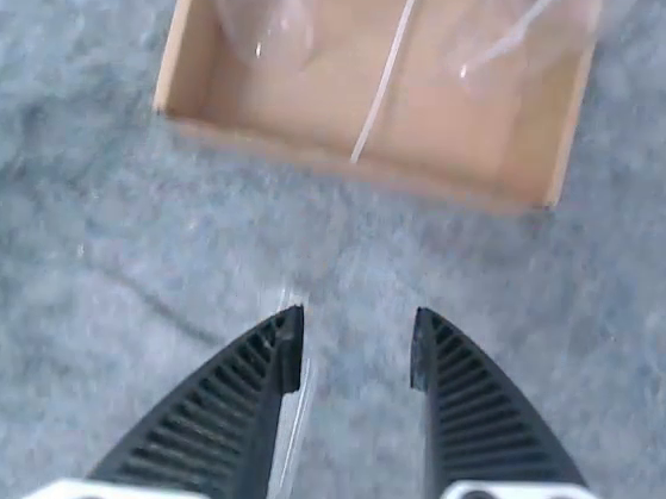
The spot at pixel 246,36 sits 0.267 m from the camera.
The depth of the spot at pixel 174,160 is 0.257 m.
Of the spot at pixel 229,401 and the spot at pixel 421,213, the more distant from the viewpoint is the spot at pixel 421,213.
